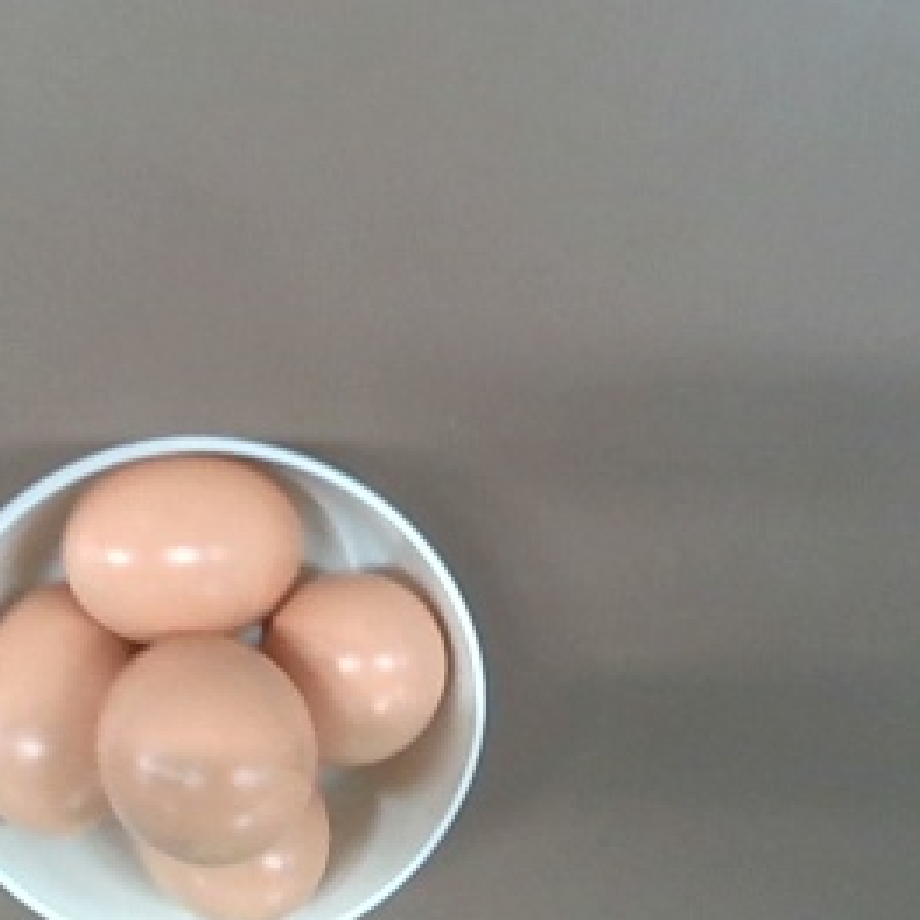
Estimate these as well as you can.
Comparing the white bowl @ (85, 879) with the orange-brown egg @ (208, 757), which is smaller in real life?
the orange-brown egg
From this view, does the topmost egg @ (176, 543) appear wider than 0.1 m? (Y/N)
N
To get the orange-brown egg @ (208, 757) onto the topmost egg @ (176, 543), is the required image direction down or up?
up
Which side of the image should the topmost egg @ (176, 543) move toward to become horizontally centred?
right
